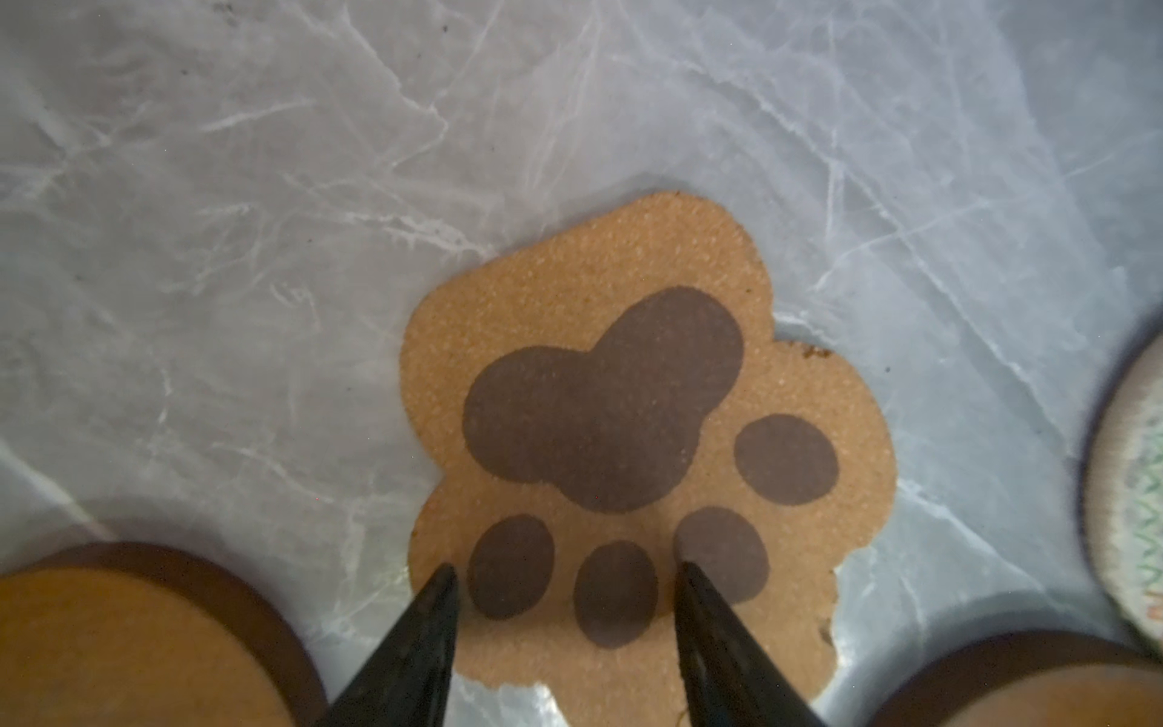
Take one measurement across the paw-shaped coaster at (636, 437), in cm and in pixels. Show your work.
Actual size ~ 11.1 cm
Opposite edges: (419, 515), (879, 412)
Apparent size = sqrt((879 - 419)**2 + (515 - 412)**2) = 471 px
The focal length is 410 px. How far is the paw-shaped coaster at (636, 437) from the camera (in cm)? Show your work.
Distance from the camera = focal length * actual size / apparent size = 410 * 11.1 / 471 = 9.7 cm
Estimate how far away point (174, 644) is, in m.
0.097
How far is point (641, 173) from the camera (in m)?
0.102
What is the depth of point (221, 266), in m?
0.103
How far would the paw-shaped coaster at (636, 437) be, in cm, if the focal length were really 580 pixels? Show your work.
Distance from the camera = focal length * actual size / apparent size = 580 * 11.1 / 471 = 13.7 cm
